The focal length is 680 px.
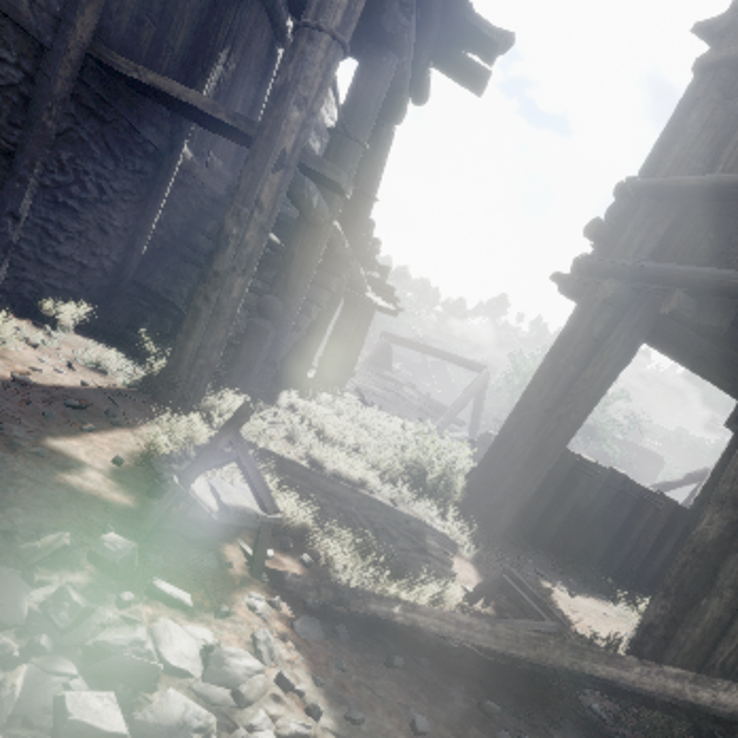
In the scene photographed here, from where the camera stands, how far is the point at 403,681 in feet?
9.43

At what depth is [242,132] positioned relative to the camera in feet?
19.3

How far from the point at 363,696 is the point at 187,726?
0.90 meters

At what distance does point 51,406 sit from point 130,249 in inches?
177

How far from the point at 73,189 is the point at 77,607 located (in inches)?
221

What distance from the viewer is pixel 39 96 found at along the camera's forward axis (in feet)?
18.7

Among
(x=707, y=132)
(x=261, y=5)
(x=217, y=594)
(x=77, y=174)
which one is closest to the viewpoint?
(x=217, y=594)

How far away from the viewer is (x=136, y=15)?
6668 mm

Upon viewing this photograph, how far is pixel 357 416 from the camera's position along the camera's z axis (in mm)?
12485

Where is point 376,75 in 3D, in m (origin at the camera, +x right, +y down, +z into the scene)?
(0.00, -3.25, 7.98)

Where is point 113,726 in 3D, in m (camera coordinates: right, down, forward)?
(-0.75, 1.04, 1.81)

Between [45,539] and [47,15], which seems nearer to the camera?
[45,539]

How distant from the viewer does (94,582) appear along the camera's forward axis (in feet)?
8.01

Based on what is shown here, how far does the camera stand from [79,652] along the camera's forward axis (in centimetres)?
209

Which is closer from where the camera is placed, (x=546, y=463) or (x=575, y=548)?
(x=546, y=463)

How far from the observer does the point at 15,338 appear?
16.7 feet

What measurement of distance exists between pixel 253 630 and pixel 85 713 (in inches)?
37.1

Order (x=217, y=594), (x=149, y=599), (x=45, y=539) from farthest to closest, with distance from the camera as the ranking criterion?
(x=217, y=594)
(x=149, y=599)
(x=45, y=539)

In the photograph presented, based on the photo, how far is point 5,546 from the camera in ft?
7.95

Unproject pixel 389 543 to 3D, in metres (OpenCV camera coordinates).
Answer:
(0.09, 1.06, 4.04)

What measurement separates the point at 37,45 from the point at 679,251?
5975 mm

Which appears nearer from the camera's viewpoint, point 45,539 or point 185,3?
point 45,539

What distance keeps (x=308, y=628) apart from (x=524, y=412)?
5.00m
